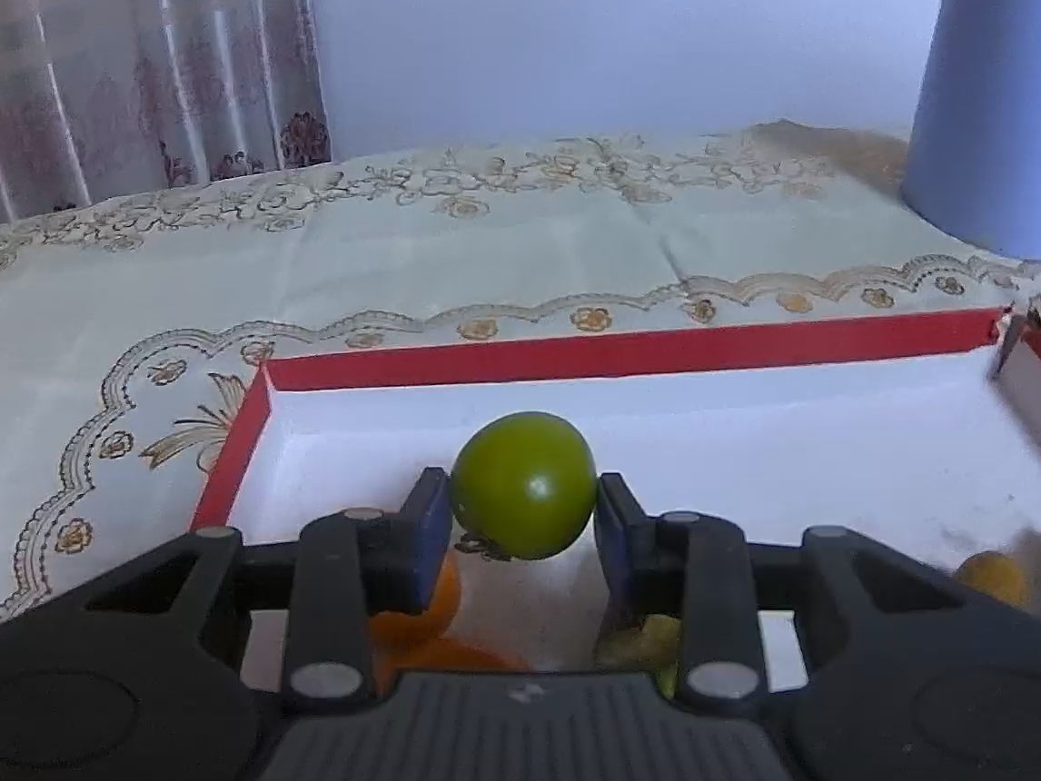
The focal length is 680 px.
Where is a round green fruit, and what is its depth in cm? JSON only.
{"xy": [525, 494], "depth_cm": 13.8}
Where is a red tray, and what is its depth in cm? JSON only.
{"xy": [637, 344], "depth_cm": 24.4}
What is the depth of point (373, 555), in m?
0.10
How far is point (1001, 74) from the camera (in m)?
0.33
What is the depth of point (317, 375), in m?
0.24
